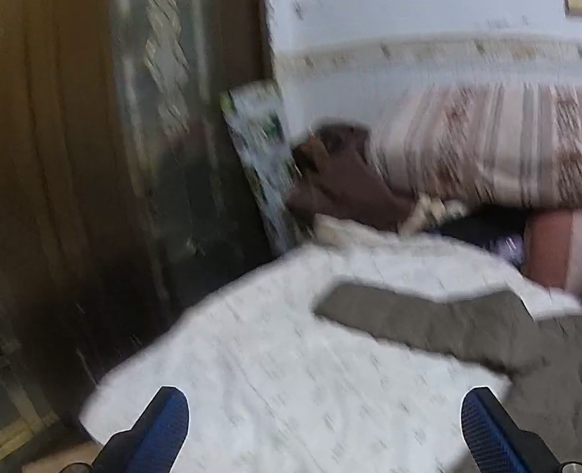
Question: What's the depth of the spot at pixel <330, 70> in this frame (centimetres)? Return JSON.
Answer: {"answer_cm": 126.1}

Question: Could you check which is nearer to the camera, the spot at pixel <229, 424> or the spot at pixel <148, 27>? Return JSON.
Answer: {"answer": "spot at pixel <229, 424>"}

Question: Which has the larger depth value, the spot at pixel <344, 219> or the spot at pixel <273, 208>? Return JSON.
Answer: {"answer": "spot at pixel <273, 208>"}

